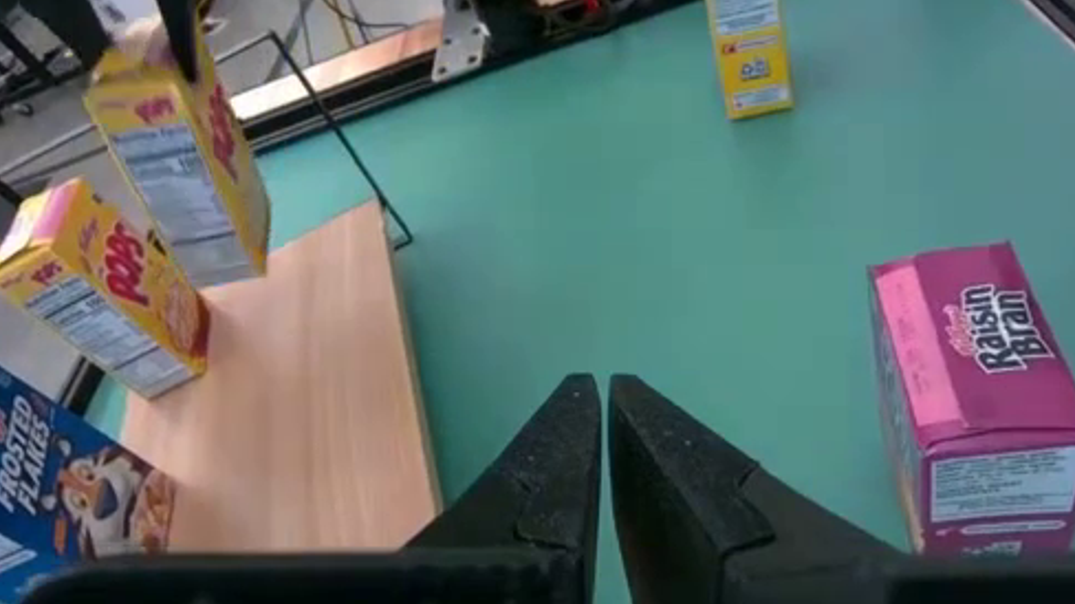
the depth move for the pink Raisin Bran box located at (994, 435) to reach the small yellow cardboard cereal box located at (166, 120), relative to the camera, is farther
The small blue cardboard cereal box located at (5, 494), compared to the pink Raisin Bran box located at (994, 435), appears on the left side in the image.
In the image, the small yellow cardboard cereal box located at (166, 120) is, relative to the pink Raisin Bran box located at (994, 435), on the left.
